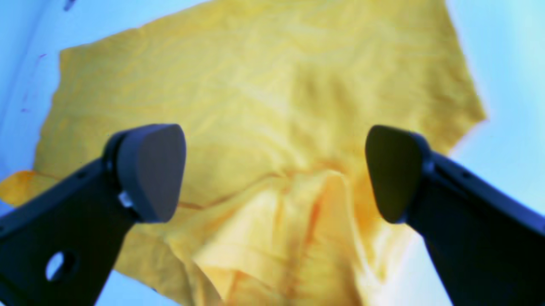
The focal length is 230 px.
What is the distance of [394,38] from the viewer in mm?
220

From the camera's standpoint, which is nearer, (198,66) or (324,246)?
(324,246)

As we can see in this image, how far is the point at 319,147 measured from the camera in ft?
0.758

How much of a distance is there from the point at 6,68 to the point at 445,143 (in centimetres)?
75.1

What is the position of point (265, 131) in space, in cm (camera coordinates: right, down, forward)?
(-0.8, -2.4, 25.5)

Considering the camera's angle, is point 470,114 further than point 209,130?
No

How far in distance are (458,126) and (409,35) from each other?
96 mm

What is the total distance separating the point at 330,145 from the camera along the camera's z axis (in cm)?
22.8

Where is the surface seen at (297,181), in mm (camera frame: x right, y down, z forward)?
(24, 28, 227)

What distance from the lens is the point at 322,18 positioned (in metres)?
0.253

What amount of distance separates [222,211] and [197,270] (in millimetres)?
67

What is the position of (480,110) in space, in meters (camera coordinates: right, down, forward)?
(0.164, -0.034, 0.182)

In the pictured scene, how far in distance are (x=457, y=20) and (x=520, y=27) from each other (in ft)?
0.145

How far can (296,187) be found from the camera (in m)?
0.224

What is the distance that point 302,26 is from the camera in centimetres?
26.1

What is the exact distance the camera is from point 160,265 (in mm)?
275

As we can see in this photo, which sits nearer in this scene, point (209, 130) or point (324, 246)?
point (324, 246)

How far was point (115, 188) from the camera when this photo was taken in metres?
0.065

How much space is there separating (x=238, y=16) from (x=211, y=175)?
0.210m

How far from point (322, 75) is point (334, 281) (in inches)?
7.73

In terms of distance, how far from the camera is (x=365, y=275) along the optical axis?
18.6 cm
